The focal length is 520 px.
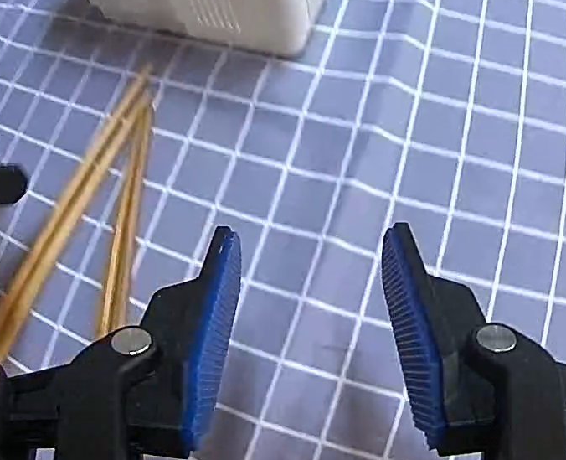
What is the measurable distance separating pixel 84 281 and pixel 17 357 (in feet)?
0.18

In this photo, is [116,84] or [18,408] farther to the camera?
[116,84]

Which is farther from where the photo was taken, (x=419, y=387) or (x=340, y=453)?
(x=340, y=453)

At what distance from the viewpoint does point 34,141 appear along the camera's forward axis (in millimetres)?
261

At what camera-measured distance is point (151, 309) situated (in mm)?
95

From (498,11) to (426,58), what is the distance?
2.14 inches

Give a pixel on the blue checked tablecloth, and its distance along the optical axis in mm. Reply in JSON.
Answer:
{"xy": [520, 85], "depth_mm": 228}

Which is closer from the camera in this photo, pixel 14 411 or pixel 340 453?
pixel 14 411

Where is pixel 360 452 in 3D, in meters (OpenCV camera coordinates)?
(0.029, 0.091, 0.194)

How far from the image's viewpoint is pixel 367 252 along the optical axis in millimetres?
218

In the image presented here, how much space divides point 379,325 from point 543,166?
0.341 feet

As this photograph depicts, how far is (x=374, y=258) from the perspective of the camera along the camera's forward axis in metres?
0.22

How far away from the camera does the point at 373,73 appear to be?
0.24m

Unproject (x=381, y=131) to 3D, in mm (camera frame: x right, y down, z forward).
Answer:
(45, -45, 232)

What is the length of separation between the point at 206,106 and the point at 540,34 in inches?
7.11

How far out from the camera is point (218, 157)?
0.24 metres

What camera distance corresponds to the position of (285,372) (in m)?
0.21

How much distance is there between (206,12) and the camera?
0.23m

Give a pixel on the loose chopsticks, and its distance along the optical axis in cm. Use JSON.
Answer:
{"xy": [64, 215], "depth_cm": 24.3}
